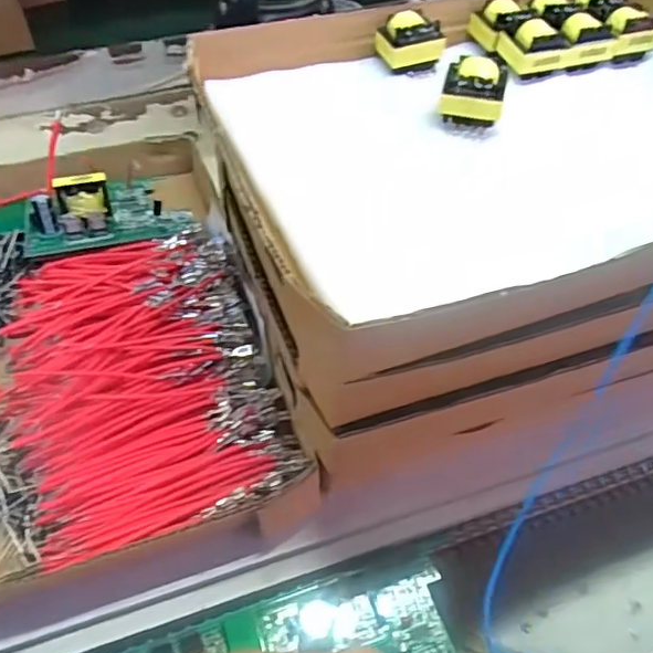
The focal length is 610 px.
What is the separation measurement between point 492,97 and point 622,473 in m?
0.221

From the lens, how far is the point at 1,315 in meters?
0.387

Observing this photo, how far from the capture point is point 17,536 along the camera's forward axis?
303mm

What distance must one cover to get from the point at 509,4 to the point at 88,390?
0.346 metres

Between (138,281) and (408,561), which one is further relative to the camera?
(138,281)

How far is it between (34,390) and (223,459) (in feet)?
0.406

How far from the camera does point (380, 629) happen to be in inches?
11.65

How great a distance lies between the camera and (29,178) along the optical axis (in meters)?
0.459

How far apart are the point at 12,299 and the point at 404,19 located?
0.299 meters

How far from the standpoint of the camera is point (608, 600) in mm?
405

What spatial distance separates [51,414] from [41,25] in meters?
2.660

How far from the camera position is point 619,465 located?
0.355 metres

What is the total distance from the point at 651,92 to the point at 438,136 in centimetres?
13.5

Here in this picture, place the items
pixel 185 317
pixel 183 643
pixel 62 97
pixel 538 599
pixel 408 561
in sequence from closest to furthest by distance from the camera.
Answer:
pixel 183 643, pixel 408 561, pixel 185 317, pixel 538 599, pixel 62 97

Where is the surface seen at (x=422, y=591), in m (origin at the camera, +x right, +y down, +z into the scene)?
(0.048, 0.134, 0.307)

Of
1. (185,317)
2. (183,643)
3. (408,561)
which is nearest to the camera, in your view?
(183,643)

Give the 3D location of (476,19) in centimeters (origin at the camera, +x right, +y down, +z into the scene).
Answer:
(9.6, -19.6, 39.9)

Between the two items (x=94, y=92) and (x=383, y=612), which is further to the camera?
(x=94, y=92)

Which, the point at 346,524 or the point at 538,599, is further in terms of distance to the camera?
the point at 538,599

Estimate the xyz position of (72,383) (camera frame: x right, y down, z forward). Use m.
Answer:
(-0.140, 0.032, 0.337)

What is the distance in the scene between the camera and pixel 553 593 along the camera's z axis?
40.2 cm

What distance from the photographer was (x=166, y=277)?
0.366 meters

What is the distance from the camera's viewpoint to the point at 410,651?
288 millimetres
